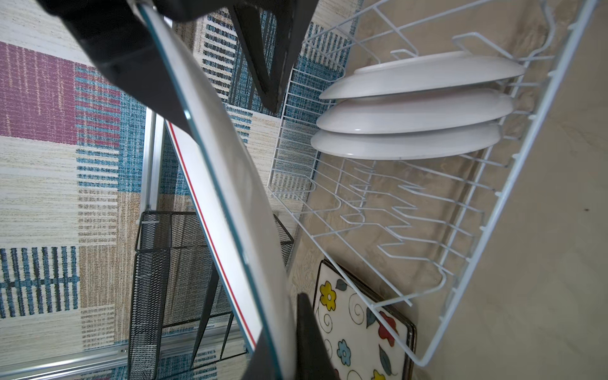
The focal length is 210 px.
In this photo, of the surface at 205,363 and the surface at 214,35, the more distant one is the surface at 205,363.
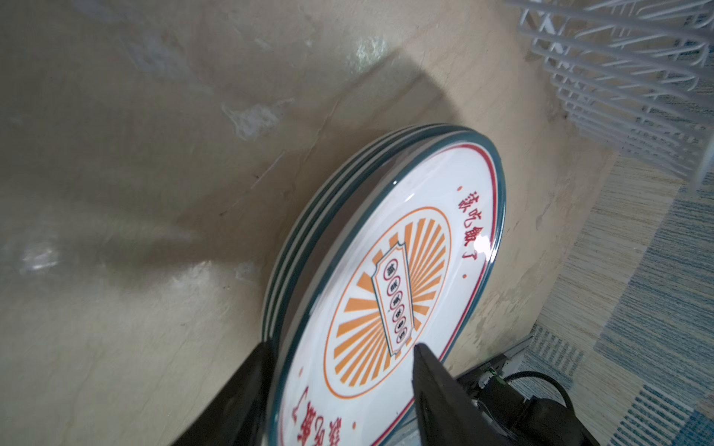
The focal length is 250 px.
In this photo, of the surface at 131,43 and the surface at 503,306, the more distant one is the surface at 503,306.
